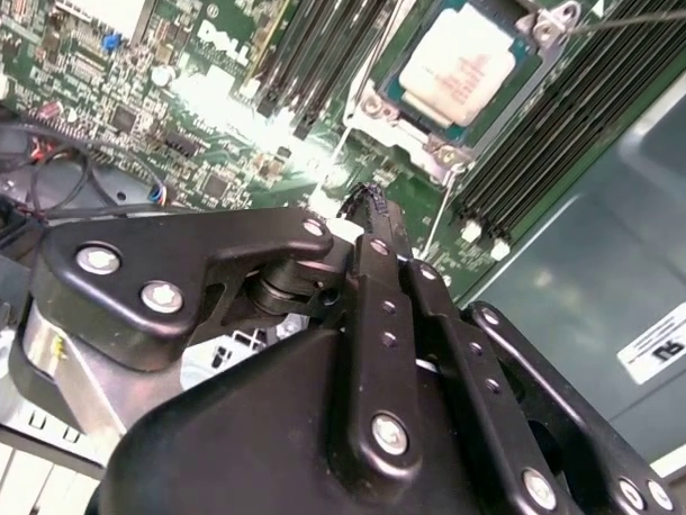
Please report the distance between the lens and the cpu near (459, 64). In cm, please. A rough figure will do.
Approximately 21 cm.
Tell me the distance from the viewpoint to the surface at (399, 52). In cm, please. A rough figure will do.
Approximately 21 cm.
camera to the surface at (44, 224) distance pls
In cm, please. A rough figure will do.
Approximately 22 cm.
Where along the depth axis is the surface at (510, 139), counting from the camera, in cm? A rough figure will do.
Approximately 23 cm.
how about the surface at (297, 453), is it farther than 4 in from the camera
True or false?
False.
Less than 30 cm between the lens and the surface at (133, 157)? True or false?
True.
